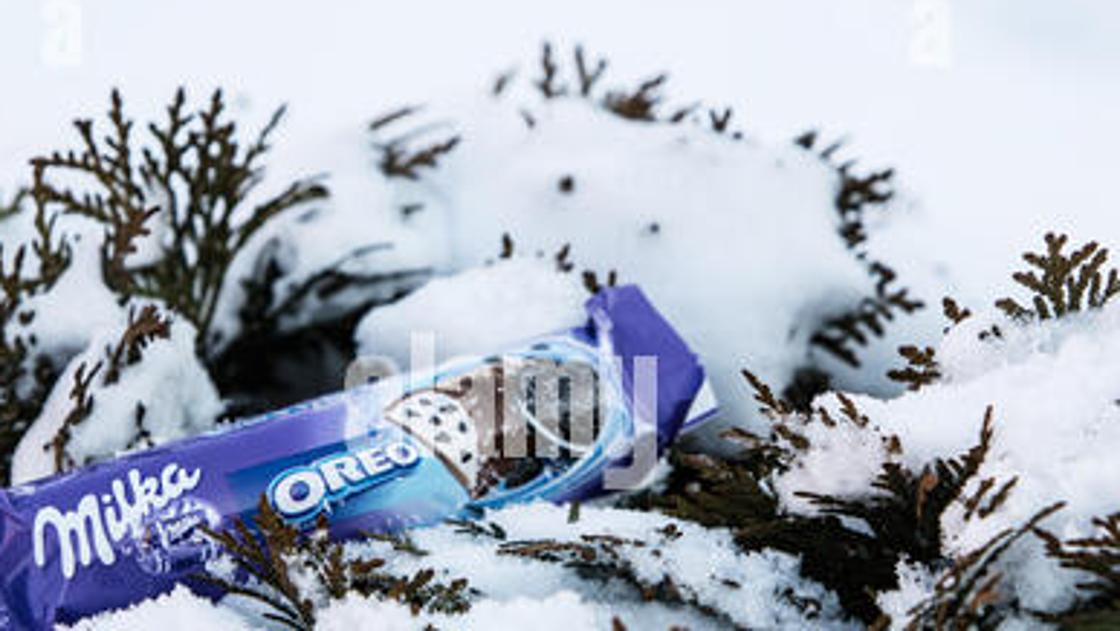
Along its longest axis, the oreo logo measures 29 millimeters.
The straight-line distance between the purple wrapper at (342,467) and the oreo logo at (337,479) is 3 millimeters.
